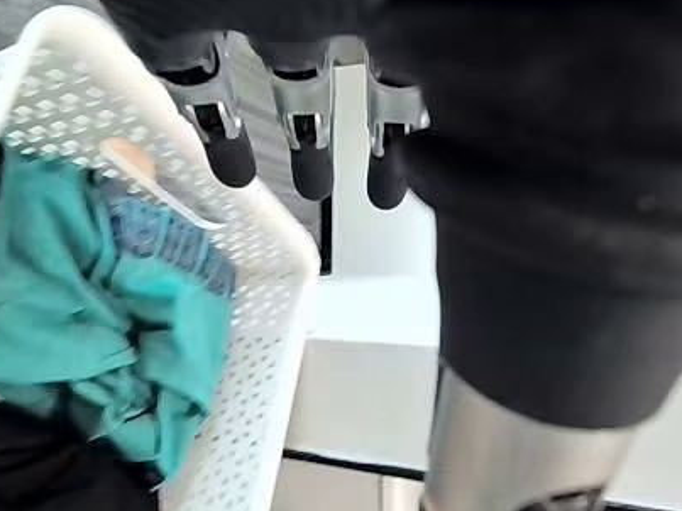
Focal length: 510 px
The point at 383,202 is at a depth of 17.1 cm.
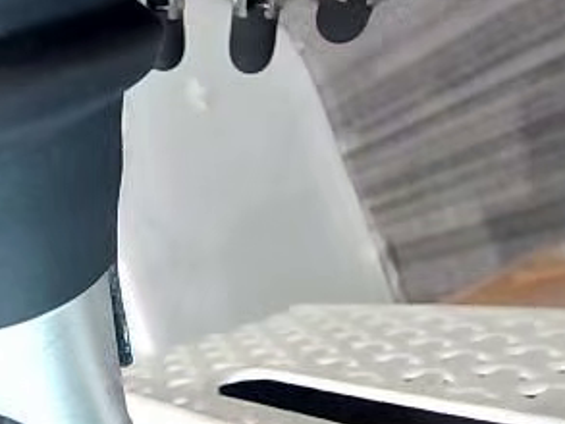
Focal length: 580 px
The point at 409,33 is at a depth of 70.6 cm.
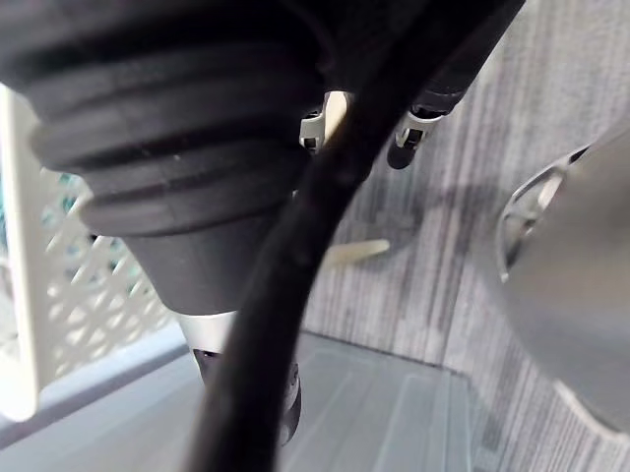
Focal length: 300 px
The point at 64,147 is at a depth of 4.8 cm.
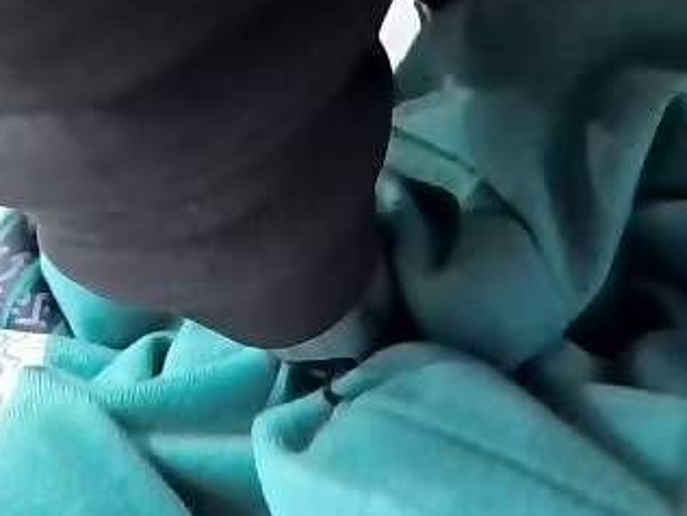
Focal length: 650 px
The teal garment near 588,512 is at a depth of 8.5 cm.
